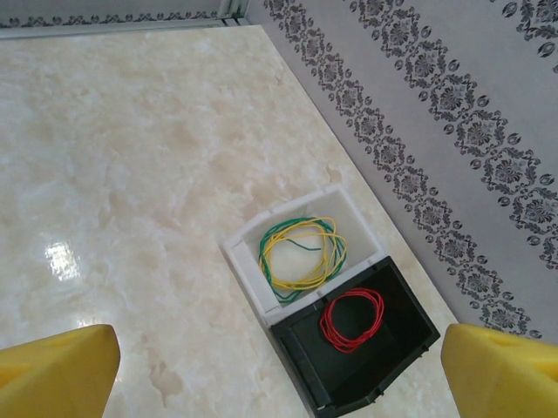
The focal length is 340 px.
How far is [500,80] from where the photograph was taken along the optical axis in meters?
0.402

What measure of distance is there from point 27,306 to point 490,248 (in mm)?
578

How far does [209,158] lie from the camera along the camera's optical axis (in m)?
0.518

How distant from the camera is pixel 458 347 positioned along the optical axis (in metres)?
0.087

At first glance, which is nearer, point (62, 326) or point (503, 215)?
point (62, 326)

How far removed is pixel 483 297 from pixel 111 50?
0.692m

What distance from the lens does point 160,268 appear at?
422mm

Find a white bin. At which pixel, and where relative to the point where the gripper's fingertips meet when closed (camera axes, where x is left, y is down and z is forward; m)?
[240, 261], offset (0.049, 0.025, 0.333)

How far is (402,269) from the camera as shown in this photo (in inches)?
22.02

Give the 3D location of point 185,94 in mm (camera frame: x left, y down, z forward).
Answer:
(152, -192, 554)

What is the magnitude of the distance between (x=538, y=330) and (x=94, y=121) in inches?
26.68

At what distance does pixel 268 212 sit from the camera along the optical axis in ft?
1.387

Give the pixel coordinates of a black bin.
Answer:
[302,348]

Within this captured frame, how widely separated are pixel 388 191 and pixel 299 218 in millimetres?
186

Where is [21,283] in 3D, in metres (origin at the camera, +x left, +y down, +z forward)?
(0.275, 0.076, 0.362)

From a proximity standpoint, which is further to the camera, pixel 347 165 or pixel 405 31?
pixel 347 165

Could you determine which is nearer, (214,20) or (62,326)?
(62,326)

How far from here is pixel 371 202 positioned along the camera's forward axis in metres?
0.600

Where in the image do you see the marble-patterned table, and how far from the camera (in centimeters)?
(131,173), 46.1 centimeters

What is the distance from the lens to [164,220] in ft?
1.476
